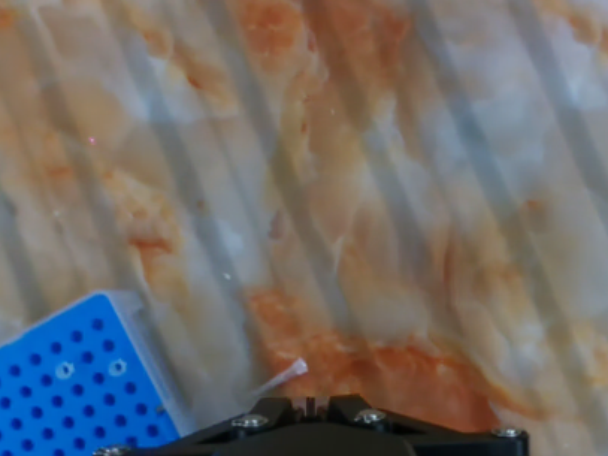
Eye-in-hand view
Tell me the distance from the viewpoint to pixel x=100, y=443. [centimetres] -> 25.7
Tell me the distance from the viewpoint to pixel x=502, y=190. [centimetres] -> 28.7
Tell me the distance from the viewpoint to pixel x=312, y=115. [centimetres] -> 29.4
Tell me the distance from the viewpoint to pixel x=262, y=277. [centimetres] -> 29.3
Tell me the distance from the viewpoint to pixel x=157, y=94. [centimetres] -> 29.9
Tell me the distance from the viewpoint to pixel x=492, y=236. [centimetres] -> 28.6
